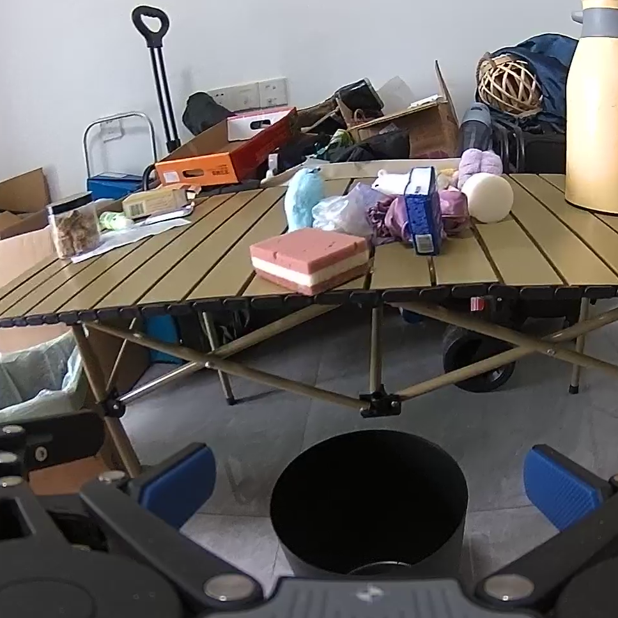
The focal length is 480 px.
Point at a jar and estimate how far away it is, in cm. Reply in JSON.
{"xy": [73, 216], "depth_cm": 64.6}
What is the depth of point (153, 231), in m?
0.72
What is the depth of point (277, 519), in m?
0.49
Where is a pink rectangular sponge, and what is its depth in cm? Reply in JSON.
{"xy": [311, 262], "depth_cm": 40.0}
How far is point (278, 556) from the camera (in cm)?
73.7
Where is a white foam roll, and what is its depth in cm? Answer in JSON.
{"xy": [489, 193], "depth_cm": 55.1}
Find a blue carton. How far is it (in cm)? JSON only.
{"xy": [421, 196], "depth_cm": 43.2}
